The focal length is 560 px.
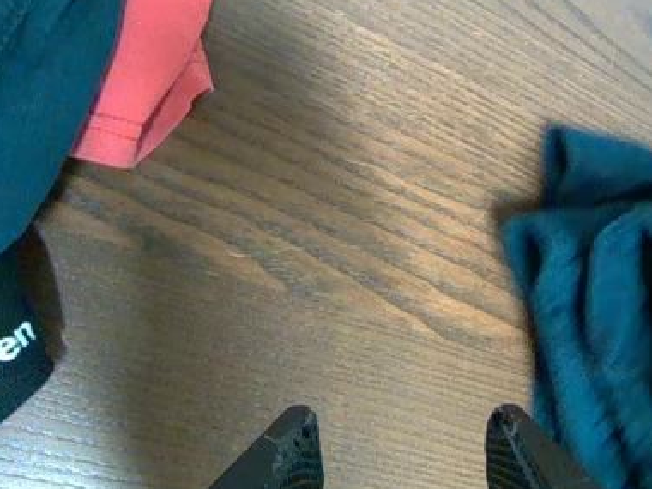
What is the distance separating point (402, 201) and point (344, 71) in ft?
0.230

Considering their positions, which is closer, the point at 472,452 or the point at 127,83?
the point at 127,83

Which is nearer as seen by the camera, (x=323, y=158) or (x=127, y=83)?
(x=127, y=83)

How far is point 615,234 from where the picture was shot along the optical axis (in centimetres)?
27.2

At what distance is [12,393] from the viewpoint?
0.190 meters

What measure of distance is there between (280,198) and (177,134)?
0.050 metres

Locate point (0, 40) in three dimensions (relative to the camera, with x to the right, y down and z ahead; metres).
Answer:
(-0.102, -0.065, 0.190)

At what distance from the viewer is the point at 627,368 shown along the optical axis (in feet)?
0.872

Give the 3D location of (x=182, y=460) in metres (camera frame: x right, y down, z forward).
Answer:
(-0.053, 0.081, 0.220)

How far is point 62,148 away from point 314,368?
0.126 metres

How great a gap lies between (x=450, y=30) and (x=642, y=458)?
0.818 feet

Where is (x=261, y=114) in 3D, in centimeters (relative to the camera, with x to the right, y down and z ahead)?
(-2.8, -5.9, 25.7)

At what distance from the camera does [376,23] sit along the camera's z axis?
0.937 feet

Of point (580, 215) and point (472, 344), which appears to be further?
point (580, 215)

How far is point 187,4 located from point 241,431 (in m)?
0.174

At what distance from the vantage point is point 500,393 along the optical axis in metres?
0.266

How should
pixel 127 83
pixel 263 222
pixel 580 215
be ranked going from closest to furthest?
pixel 127 83
pixel 263 222
pixel 580 215

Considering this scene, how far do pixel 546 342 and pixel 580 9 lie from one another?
0.717 feet

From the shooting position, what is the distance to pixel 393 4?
0.291 metres

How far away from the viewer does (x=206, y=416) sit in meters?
0.225

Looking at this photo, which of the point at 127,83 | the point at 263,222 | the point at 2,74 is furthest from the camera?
the point at 263,222

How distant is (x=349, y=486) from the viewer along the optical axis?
0.774 ft

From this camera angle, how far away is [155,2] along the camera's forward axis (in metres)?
0.227
